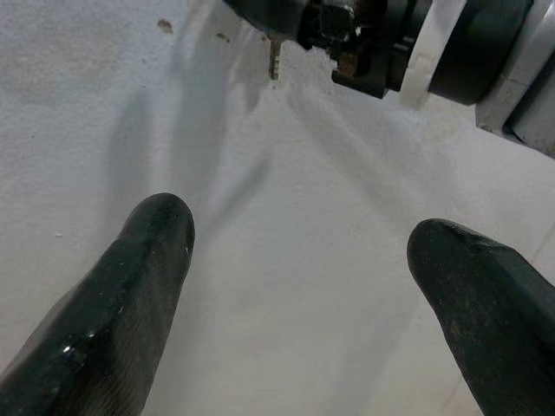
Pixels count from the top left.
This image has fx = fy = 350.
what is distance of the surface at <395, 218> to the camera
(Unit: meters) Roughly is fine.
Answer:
0.35 m
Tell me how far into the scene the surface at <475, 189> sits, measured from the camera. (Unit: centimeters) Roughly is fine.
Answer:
36 cm
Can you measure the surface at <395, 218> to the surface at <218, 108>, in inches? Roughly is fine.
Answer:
8 in
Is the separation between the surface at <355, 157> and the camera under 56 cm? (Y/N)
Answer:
Y
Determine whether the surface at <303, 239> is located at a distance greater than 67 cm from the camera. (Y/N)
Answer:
N
